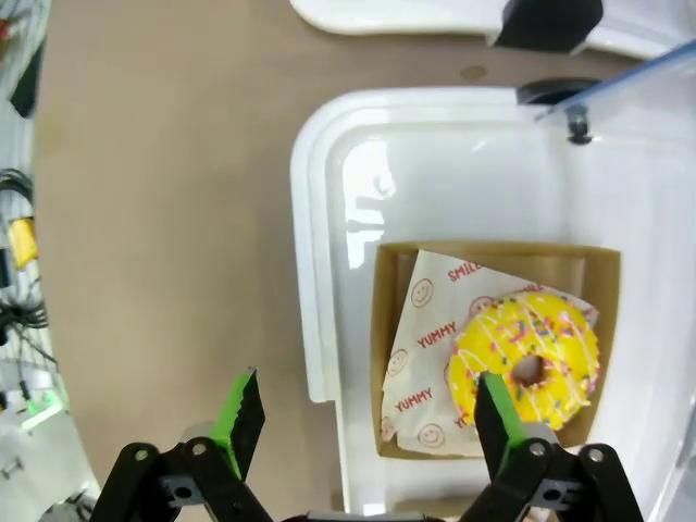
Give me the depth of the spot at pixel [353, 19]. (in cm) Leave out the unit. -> 19.1
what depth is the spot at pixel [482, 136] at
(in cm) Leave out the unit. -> 21.1
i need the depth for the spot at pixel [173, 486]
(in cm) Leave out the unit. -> 8.9
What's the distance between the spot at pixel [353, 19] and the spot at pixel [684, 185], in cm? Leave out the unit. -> 24.8
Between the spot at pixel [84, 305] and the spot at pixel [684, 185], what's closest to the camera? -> spot at pixel [684, 185]
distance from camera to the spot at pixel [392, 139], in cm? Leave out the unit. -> 21.5
